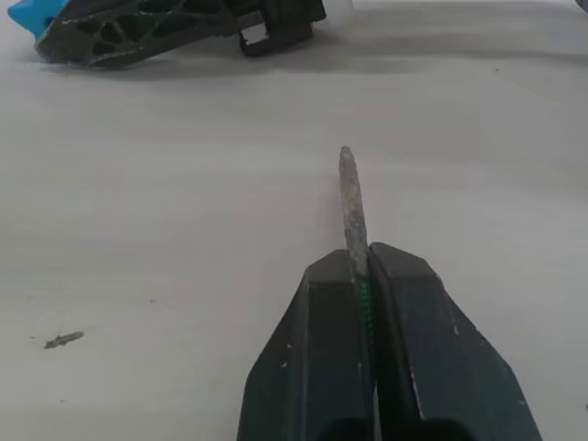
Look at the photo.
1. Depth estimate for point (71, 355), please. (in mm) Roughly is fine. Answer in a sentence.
It's 105 millimeters away.
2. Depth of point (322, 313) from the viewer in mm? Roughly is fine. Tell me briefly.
72 millimeters.
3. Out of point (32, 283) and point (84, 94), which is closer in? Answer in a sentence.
Point (32, 283) sits closer.
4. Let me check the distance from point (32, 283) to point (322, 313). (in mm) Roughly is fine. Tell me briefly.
About 82 millimeters.
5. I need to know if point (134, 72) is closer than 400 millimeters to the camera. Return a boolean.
True
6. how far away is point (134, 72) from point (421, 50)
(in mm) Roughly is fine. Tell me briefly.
Somewhere around 112 millimeters.
